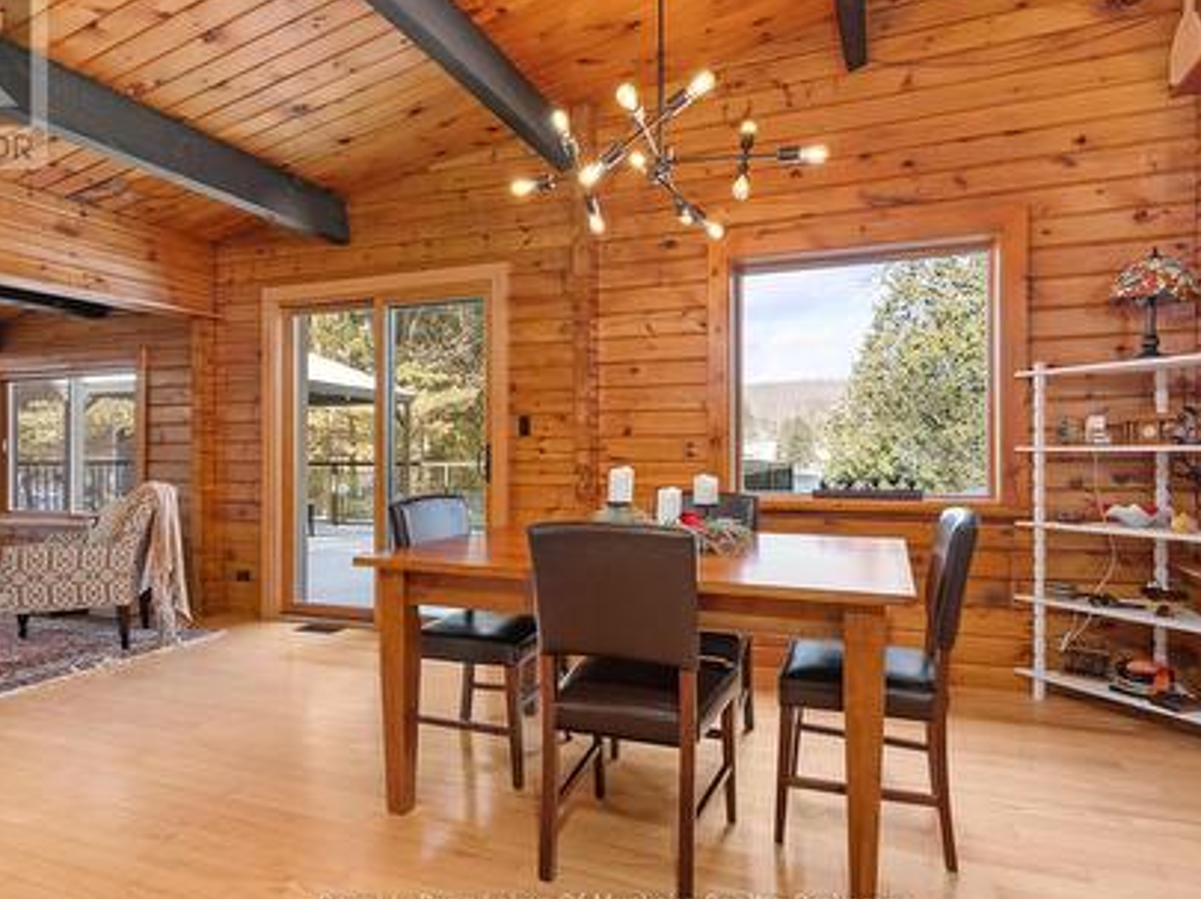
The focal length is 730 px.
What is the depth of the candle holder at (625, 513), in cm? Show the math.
Opposite edges: (590, 515), (652, 518)
Real size: about 20.6 cm
Size in pixels = sqrt((652 - 590)^2 + (518 - 515)^2) = 62 px
Depth = focal length * real size / size in pixels = 730 * 20.6 / 62 = 242.5 cm
